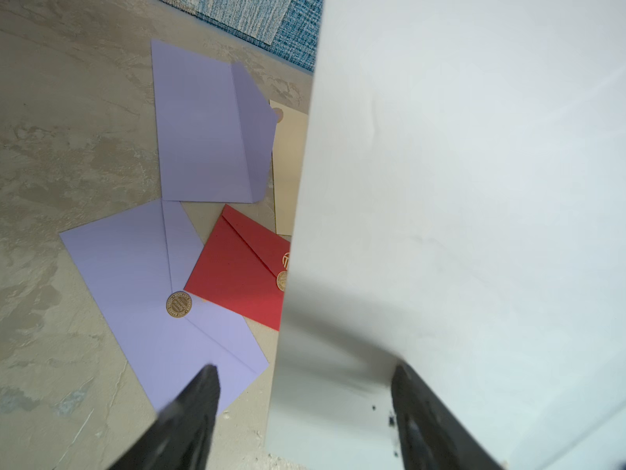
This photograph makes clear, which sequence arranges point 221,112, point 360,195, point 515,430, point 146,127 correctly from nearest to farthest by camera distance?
point 360,195 < point 515,430 < point 146,127 < point 221,112

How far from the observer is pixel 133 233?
10.55 inches

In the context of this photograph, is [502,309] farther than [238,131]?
No

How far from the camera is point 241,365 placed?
0.958ft

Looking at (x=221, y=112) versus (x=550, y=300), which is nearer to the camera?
(x=550, y=300)

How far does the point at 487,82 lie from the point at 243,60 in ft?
1.51

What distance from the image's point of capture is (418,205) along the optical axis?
65 millimetres

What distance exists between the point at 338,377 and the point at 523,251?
7.4 cm

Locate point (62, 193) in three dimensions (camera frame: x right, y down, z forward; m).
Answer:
(-0.238, -0.037, 0.245)

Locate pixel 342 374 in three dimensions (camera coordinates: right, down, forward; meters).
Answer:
(0.011, 0.050, 0.102)

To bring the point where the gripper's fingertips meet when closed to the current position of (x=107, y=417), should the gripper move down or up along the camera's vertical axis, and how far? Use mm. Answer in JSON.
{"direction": "down", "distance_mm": 97}

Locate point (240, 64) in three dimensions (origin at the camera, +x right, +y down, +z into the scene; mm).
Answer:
(-114, -252, 406)

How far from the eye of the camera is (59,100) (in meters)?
0.26

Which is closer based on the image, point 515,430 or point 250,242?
point 515,430

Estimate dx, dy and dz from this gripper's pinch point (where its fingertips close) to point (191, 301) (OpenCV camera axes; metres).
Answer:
(-0.129, 0.019, 0.185)

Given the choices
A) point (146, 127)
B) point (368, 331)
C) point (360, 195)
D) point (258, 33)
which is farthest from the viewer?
point (258, 33)

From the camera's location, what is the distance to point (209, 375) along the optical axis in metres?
0.09

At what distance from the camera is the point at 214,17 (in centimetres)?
40.4

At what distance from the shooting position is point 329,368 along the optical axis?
0.10m

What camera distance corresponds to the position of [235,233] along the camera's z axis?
1.080ft

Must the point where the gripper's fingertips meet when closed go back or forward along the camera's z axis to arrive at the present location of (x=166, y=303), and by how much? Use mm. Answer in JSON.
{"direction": "forward", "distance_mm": 171}

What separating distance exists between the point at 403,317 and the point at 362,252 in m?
0.03

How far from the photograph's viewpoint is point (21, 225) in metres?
0.22

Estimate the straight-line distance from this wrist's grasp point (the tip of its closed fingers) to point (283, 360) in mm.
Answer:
11

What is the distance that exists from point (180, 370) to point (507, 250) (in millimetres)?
290

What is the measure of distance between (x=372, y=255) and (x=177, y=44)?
1.418 feet

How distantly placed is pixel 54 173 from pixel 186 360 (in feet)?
0.69
